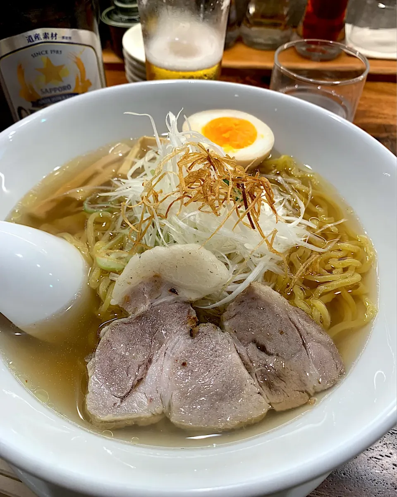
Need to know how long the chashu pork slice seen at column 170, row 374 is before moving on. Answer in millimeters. Around 77 mm.
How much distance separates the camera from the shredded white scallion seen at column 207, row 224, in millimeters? Around 265 mm.
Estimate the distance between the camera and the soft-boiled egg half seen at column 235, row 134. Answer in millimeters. Around 325 mm.
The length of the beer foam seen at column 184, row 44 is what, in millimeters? Around 53 mm.
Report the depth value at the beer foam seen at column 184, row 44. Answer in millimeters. Around 370 mm.
